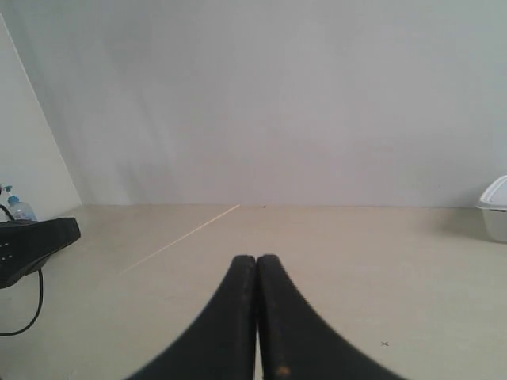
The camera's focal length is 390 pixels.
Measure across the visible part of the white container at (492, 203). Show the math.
Real size ≈ 8.9 cm
Opposite edges: (491, 184), (491, 237)
Size in the image = 237 - 184 = 53 px
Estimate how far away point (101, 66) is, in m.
1.302
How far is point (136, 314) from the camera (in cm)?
69.2
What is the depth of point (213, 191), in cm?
123.7
